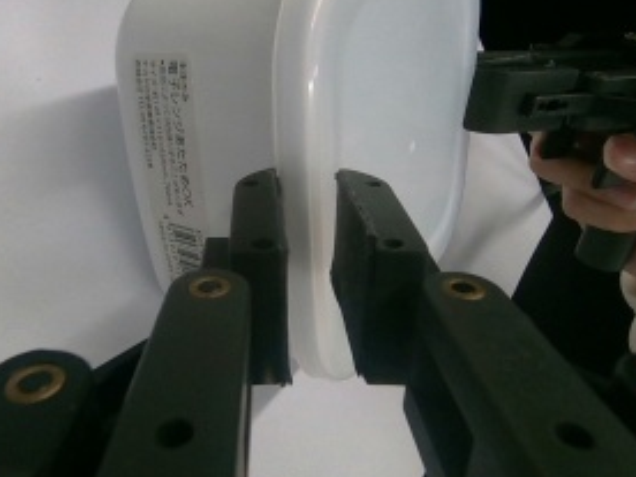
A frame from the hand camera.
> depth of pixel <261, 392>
Close to 7.3 inches.
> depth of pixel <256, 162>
Close to 4.8 inches.
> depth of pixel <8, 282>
Close to 5.0 inches.
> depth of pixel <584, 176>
Close to 9.8 inches.
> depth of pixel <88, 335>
Close to 5.5 inches.
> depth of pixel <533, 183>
Close to 21.2 inches.
